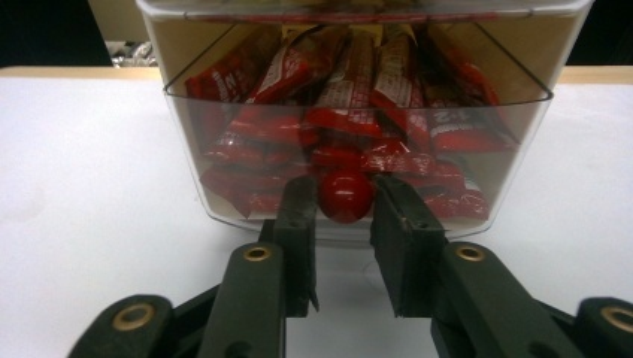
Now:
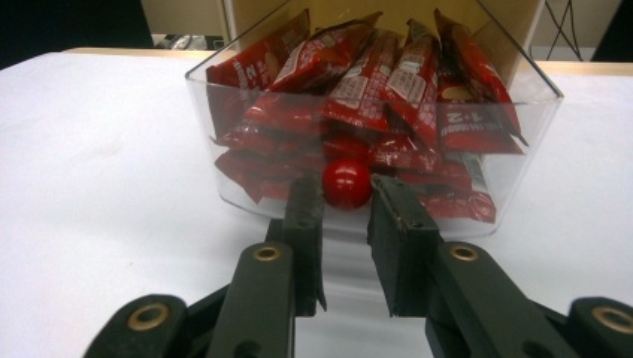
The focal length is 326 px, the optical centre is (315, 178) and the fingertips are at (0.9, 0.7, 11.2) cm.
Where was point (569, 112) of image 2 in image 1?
[560, 128]
